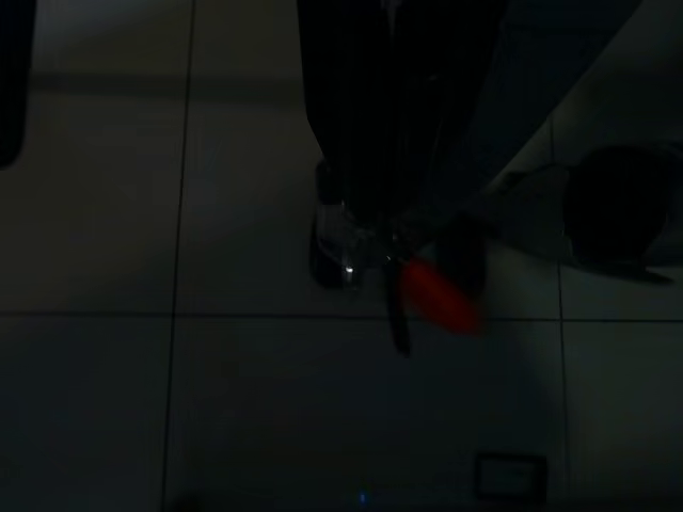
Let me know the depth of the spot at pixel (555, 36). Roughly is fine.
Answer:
6 cm.
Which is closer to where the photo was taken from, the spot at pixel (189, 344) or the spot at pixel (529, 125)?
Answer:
The spot at pixel (529, 125).
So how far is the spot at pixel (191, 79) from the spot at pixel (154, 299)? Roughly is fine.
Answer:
33 cm.
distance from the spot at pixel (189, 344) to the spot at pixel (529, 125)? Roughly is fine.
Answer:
60 cm.
